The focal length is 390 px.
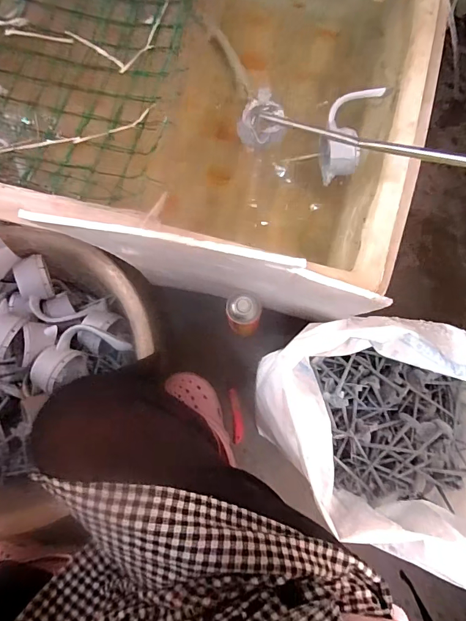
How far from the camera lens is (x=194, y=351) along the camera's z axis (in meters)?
0.903

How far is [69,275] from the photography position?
900mm

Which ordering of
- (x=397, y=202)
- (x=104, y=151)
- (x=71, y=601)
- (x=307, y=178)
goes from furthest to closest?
(x=307, y=178) > (x=104, y=151) > (x=397, y=202) > (x=71, y=601)

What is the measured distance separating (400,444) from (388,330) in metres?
0.314

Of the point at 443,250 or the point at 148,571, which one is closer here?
the point at 148,571

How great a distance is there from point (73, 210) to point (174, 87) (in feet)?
1.030

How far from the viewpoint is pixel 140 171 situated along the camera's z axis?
0.740m

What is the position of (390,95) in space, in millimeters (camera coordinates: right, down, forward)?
(322, -440, 791)

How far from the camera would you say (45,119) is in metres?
0.768

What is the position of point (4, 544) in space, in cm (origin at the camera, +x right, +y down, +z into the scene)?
(-44.9, 45.9, 79.2)

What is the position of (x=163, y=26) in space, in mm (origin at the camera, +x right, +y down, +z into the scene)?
(-144, -591, 806)

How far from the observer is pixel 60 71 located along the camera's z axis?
2.618ft

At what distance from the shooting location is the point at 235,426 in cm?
86.3

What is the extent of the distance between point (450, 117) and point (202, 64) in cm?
63.9

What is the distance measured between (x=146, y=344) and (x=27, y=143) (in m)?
0.455

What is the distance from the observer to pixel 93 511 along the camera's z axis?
37.5 centimetres

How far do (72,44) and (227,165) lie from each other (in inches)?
15.76

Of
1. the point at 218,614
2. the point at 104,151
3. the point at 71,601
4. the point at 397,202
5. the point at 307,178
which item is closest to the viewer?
the point at 218,614

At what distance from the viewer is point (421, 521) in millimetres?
500

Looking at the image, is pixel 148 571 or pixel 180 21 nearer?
pixel 148 571

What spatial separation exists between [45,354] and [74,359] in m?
0.053

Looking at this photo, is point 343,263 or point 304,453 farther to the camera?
point 343,263

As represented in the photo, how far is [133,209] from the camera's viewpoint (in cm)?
73.1
